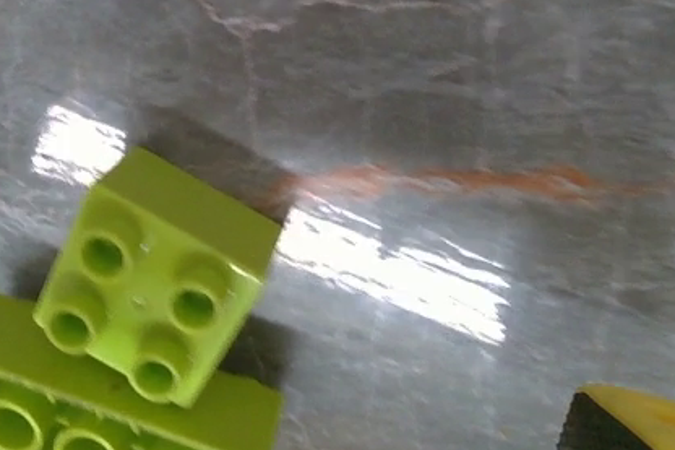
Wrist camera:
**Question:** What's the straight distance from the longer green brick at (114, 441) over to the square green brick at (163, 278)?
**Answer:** The vector from the longer green brick at (114, 441) to the square green brick at (163, 278) has a length of 3.5 cm.

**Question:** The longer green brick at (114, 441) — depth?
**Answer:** The depth of the longer green brick at (114, 441) is 11.6 cm.

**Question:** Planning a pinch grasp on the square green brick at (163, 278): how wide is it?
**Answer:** For the square green brick at (163, 278), the width is 3.1 cm.

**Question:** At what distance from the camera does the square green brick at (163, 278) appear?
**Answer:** From the lens, the square green brick at (163, 278) is about 10.4 cm away.

